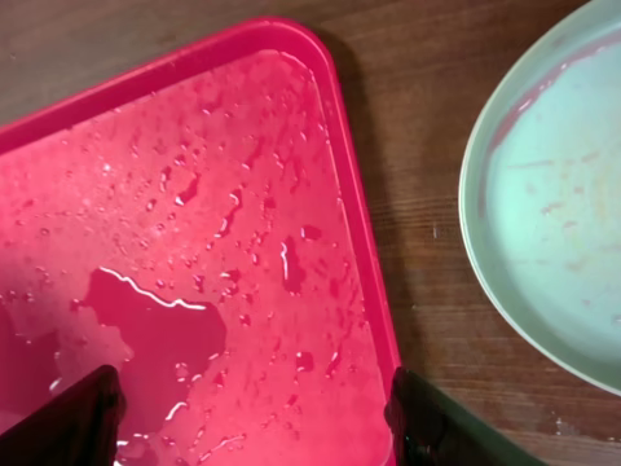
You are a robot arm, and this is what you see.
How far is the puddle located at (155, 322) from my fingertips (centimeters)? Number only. 21.6
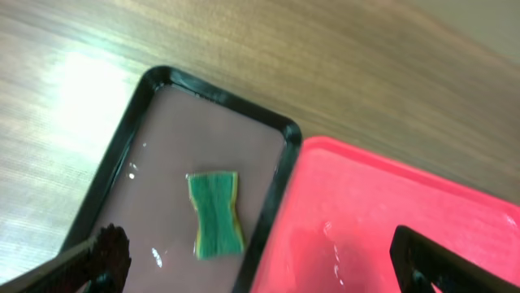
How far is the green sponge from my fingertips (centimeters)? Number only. 20.0
